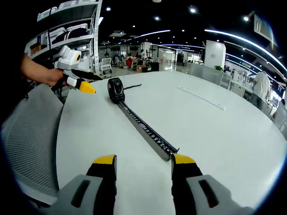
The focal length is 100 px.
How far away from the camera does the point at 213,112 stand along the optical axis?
0.998ft

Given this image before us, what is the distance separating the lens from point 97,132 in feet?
0.70

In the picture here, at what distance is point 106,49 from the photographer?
480.8 centimetres

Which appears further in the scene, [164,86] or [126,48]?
[126,48]

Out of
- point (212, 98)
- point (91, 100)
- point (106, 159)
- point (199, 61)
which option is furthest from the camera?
point (199, 61)

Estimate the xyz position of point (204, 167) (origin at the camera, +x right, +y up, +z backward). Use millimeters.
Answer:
(120, -113, -137)

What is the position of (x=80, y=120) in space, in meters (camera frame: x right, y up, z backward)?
(-0.204, -0.029, -0.251)

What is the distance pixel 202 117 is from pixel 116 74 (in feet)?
14.76

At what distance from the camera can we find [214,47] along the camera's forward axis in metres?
3.17

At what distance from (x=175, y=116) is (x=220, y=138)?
0.16 meters

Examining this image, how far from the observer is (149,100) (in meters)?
0.36

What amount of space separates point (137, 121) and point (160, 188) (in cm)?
17.2

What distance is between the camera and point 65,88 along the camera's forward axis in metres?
0.86

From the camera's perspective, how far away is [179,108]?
32.2cm

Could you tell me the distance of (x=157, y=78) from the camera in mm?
681

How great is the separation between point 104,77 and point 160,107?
4186 mm

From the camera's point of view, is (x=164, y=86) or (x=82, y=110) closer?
(x=82, y=110)
